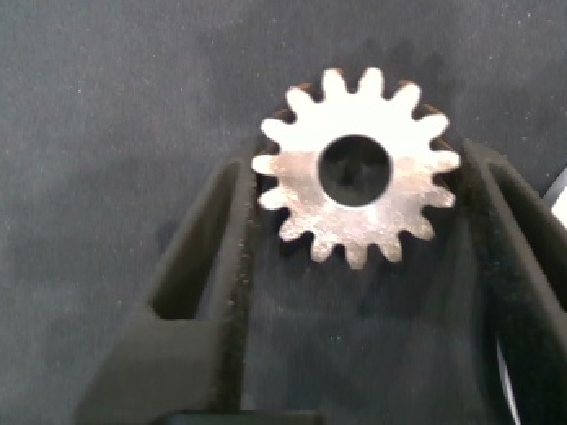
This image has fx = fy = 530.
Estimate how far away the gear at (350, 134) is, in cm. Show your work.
True span ≈ 3.7 cm
Edges: (339, 71), (370, 243)
Span in the image = √((370 - 339)² + (243 - 71)²) = 175 px
Depth = focal length · true span / span in the image = 530 · 3.7 / 175 = 11.2 cm
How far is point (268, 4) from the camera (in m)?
0.122
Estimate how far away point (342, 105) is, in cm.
10.9
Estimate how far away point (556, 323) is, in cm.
7.4
